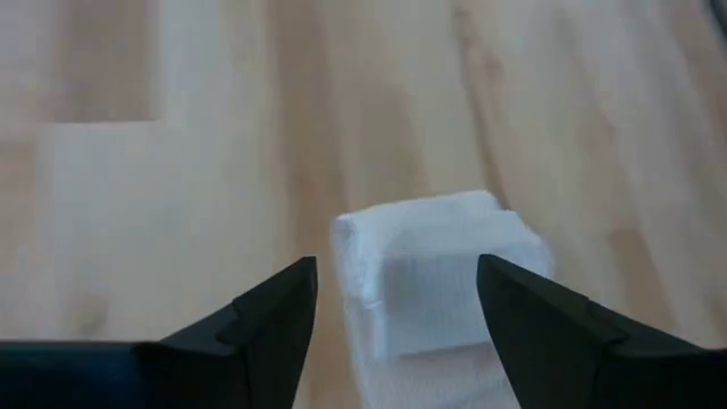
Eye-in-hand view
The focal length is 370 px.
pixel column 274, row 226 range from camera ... 17 centimeters
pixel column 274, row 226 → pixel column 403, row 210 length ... 6 centimeters
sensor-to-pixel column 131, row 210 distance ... 16 centimeters
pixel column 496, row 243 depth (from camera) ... 16 centimeters
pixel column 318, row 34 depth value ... 20 centimeters
